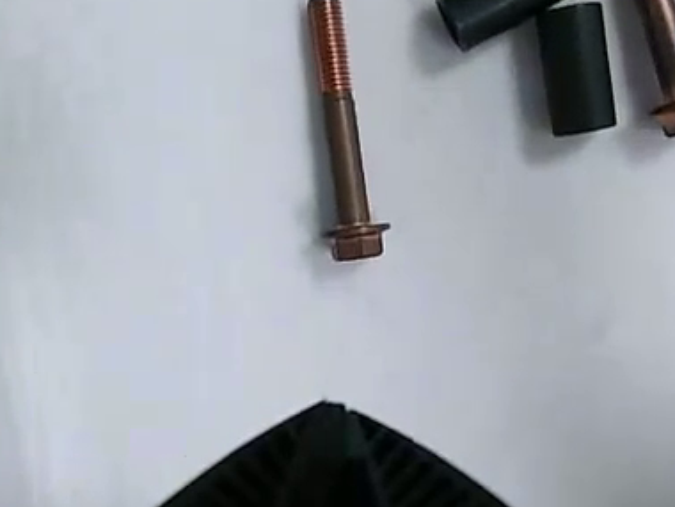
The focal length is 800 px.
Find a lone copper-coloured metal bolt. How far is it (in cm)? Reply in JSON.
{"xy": [345, 118], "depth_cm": 22.9}
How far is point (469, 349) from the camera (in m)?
0.245
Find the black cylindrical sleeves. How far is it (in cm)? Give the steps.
Position in the image: (578, 64)
Edge pixels: (567, 6), (585, 133)
Size in pixels = sqrt((585 - 567)**2 + (133 - 6)**2) = 128 px
Physical size ~ 3.4 cm
Depth = focal length * physical size / size in pixels = 800 * 3.4 / 128 = 21.2 cm
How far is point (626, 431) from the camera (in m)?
0.250
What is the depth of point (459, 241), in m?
0.239
